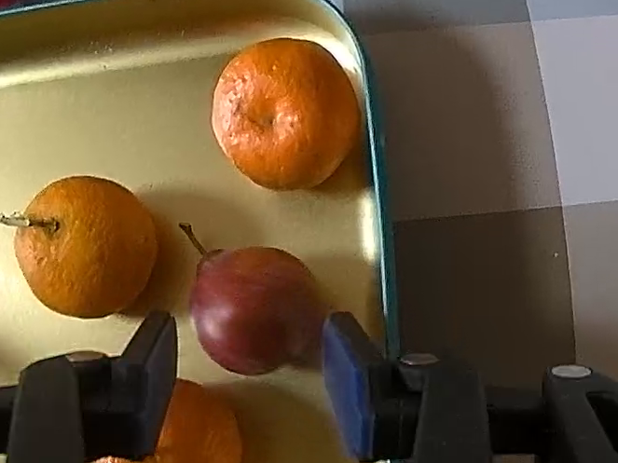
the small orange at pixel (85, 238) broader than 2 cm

Yep

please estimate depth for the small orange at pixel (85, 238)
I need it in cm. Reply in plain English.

It's 19.1 cm away.

